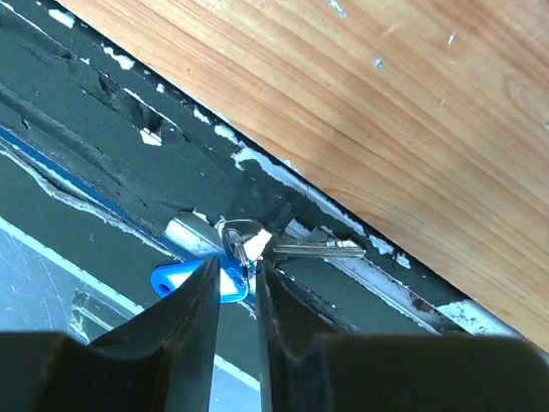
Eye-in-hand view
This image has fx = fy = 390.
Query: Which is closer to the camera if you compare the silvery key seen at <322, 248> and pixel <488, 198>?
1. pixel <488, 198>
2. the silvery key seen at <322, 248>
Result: 1.
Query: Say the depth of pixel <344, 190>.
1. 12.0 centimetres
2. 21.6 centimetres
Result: 1.
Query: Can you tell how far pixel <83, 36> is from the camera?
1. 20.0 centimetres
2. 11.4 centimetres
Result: 2.
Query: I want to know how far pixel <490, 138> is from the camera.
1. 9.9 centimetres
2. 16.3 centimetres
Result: 1.
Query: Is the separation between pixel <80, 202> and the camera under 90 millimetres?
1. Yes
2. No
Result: 2.
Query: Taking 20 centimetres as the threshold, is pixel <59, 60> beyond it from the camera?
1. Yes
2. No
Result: 2.
